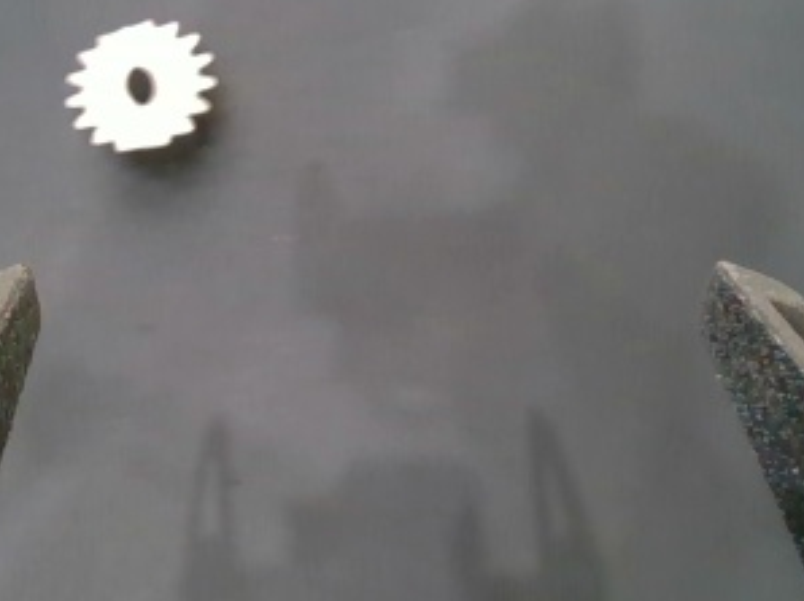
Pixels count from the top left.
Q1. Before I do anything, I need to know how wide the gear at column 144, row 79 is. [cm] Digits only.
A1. 4.4

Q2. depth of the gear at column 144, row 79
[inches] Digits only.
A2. 11.2

